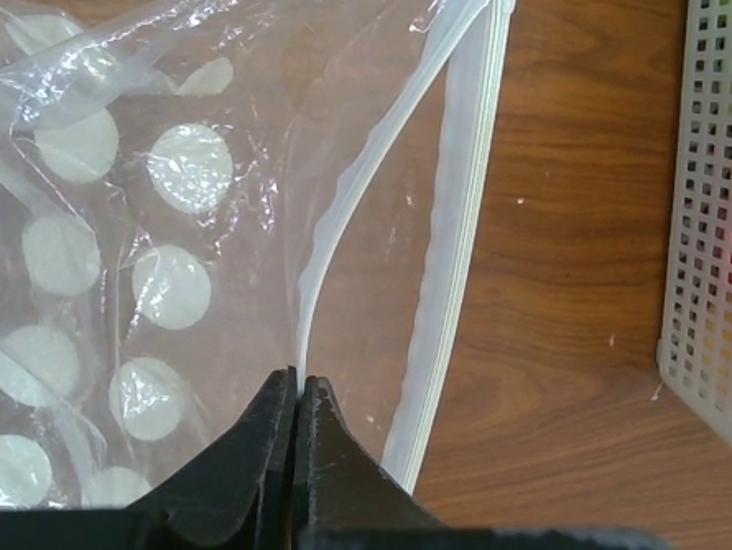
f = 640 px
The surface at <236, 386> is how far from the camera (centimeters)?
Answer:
27.8
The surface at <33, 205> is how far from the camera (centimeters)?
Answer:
23.8
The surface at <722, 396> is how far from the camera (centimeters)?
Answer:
34.9
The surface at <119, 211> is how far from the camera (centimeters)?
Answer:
24.9
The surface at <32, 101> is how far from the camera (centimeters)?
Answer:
23.0
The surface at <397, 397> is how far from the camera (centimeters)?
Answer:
34.4
